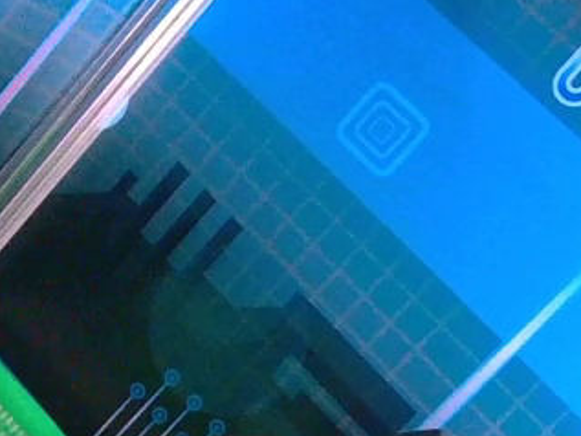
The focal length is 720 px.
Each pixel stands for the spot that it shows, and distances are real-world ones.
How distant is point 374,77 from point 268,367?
316mm

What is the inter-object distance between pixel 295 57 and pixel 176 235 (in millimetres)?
226

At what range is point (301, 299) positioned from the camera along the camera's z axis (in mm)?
739

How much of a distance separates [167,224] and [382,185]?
0.239m

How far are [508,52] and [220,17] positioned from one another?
0.307 m

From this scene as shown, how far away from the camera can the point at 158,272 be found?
0.797 meters

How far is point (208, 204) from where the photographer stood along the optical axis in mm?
785

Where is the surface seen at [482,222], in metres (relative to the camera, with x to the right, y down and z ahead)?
(0.188, 0.004, 0.683)

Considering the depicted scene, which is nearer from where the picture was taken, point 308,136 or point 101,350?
point 308,136

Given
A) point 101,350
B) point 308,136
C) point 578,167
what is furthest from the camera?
point 101,350

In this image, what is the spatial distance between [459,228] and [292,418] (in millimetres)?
260

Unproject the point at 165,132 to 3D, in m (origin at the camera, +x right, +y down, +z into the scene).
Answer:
(-0.131, -0.090, 0.809)

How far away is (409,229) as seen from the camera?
0.707m

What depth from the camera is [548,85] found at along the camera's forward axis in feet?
2.208

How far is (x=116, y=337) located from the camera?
0.806 m

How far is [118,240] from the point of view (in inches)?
32.13

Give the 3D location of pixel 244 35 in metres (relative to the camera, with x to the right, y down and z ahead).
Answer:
(-0.045, -0.190, 0.787)

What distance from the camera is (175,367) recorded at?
0.779 metres

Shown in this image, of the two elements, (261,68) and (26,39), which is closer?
(26,39)

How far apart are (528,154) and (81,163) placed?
48.7 centimetres

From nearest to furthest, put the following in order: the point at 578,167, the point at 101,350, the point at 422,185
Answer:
the point at 578,167
the point at 422,185
the point at 101,350

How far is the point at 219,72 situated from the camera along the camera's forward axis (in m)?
0.794
